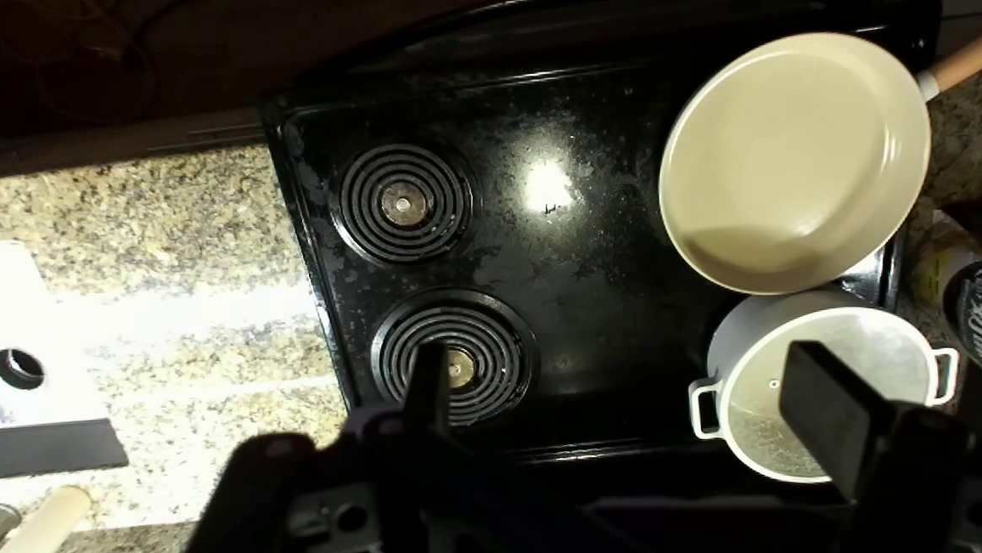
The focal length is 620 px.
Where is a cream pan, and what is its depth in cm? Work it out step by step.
Position in the image: (794, 160)
Edges: (754, 49), (924, 175)
Size in pixels = √((924 - 754)² + (175 - 49)²) = 212 px
Physical size ≈ 23.4 cm
Depth = focal length · physical size / size in pixels = 620 · 23.4 / 212 = 68.4 cm
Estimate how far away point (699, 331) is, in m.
0.825
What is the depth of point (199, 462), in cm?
97.6
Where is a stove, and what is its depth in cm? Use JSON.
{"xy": [569, 254], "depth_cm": 78.2}
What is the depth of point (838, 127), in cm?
71.3
